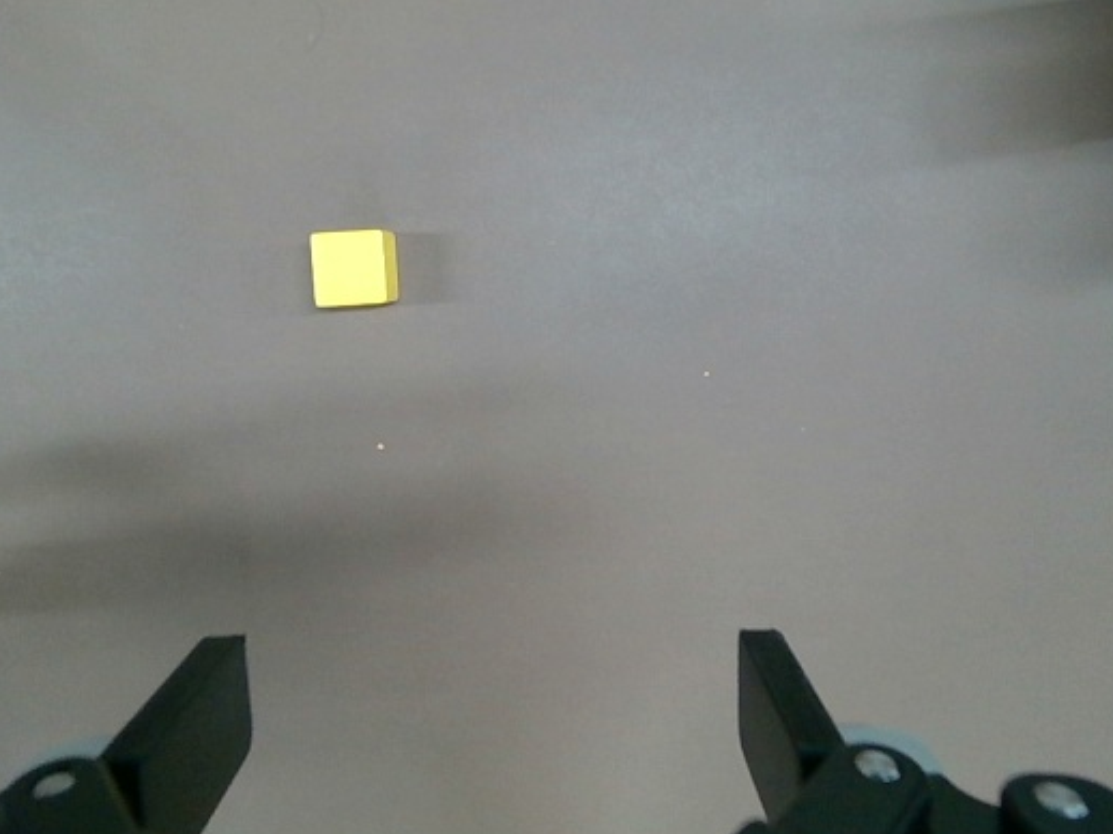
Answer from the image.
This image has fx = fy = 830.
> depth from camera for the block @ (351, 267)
I'd say 0.558 metres.
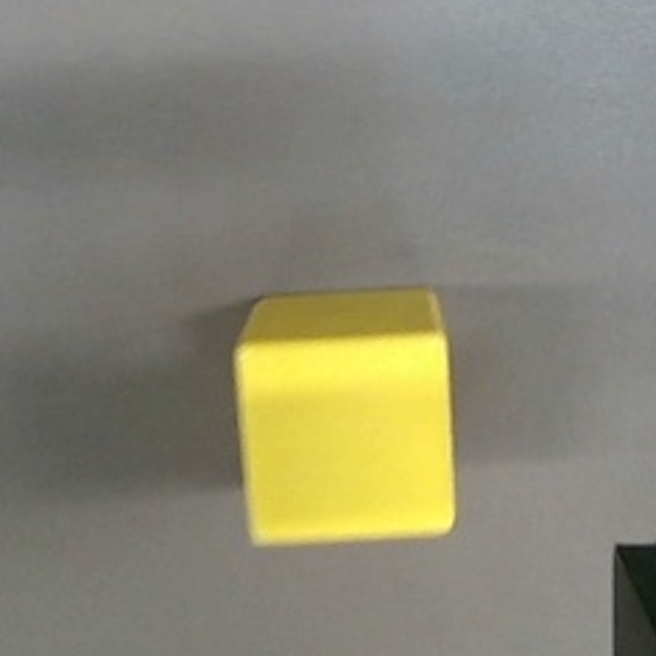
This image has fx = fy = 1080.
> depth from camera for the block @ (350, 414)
I'd say 0.253 metres.
